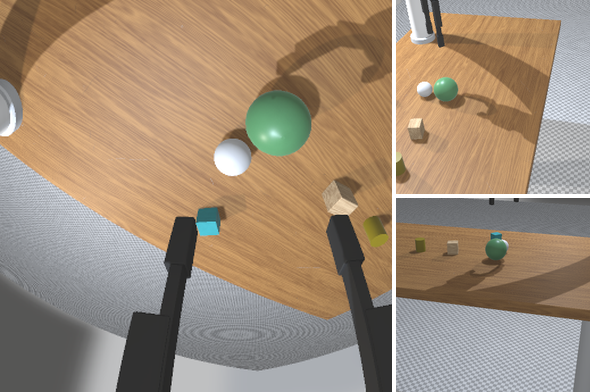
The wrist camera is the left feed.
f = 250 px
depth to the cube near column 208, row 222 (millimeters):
341
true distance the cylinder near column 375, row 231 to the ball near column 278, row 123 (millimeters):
258
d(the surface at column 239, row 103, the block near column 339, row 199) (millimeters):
171
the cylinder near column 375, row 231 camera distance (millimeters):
305
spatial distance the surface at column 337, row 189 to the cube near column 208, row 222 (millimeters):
180
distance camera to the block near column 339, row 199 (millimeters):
271
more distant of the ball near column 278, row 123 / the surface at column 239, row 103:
surface at column 239, row 103
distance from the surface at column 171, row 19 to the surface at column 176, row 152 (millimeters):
160
